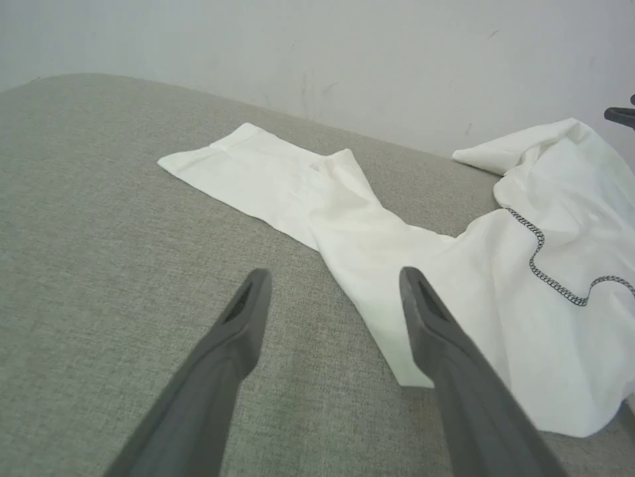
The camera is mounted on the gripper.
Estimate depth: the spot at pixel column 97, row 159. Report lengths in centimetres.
About 24.5 cm
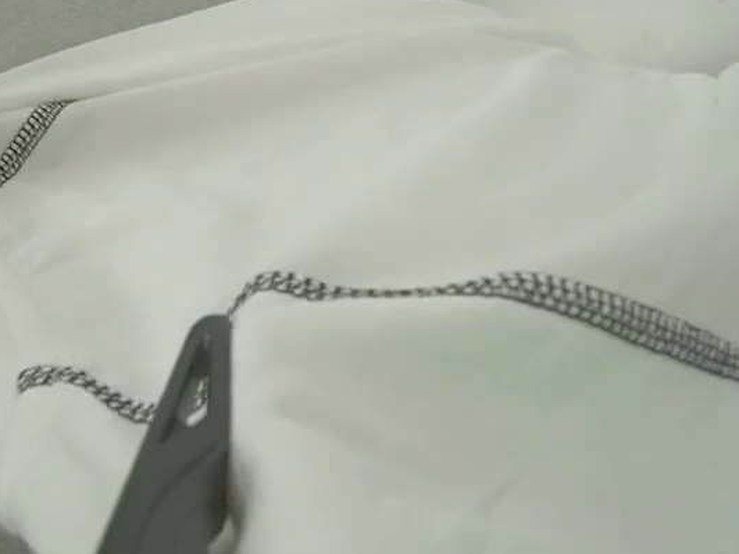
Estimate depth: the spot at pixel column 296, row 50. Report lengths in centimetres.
About 27.1 cm
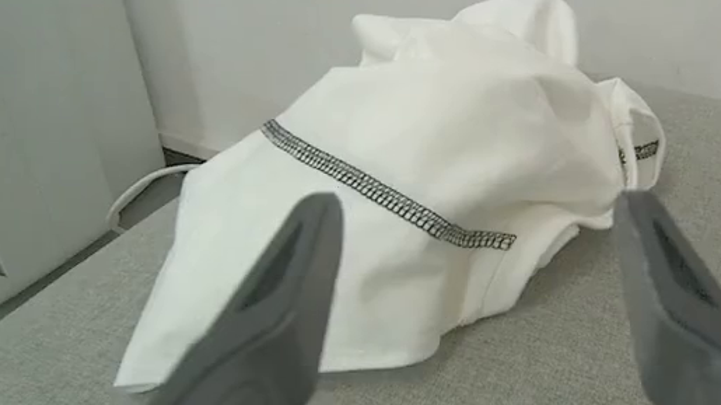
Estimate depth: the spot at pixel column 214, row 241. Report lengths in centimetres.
About 30.4 cm
